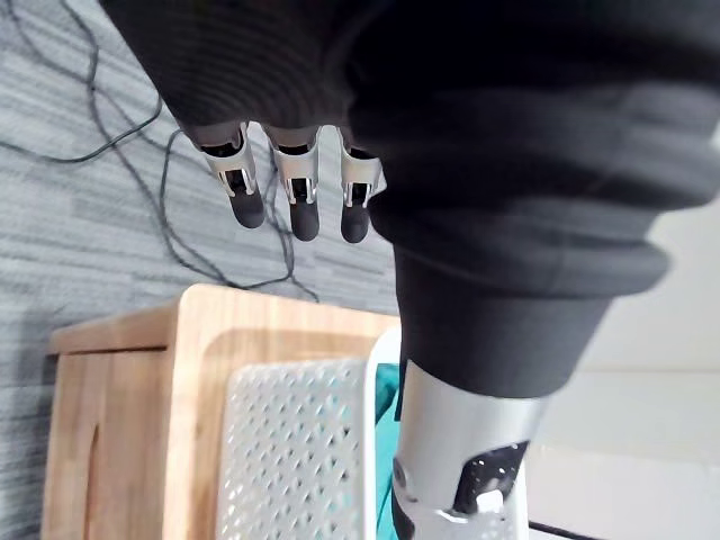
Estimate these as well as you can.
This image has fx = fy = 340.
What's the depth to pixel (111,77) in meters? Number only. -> 0.60
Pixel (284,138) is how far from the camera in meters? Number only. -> 0.11
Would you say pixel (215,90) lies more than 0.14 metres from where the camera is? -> No
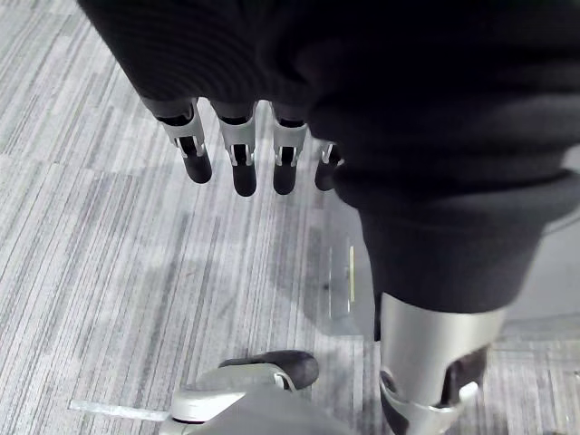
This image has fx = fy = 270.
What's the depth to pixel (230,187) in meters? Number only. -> 0.64
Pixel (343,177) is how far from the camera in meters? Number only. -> 0.08
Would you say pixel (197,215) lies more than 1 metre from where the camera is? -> No
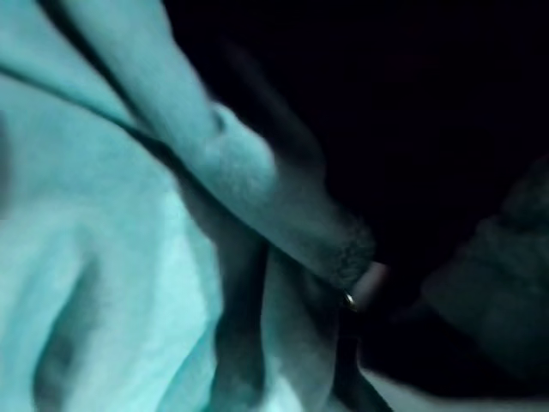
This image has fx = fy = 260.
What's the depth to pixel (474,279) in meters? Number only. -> 0.05
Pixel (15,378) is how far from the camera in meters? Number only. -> 0.04
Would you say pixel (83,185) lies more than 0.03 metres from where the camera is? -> Yes
